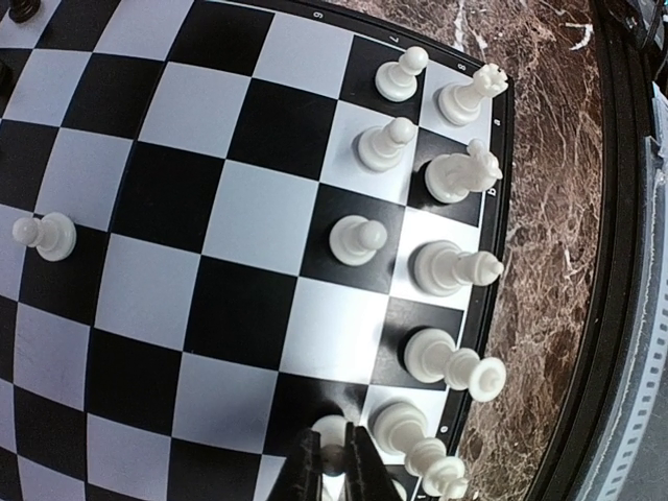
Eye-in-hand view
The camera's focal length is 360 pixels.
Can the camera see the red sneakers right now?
No.
